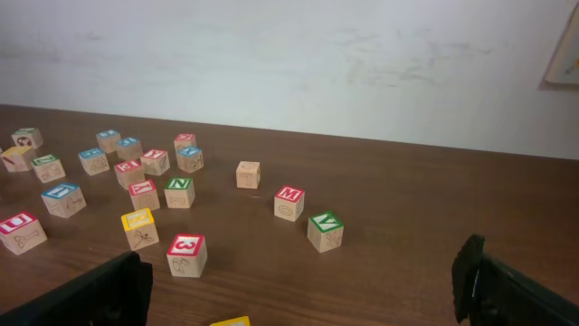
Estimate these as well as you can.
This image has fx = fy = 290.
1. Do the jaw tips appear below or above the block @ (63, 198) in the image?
In the image, the jaw tips are below the block @ (63, 198).
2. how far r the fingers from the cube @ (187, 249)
The cube @ (187, 249) is 22.6 centimeters away.
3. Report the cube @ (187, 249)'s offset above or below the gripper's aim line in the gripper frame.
Move 12.9 centimeters down.
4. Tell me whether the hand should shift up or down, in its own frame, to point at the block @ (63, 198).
It's down.
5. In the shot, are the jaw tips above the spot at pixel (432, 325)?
Yes.
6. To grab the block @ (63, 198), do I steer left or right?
Should be left.
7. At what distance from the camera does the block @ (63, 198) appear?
Its depth is about 36.4 centimeters.
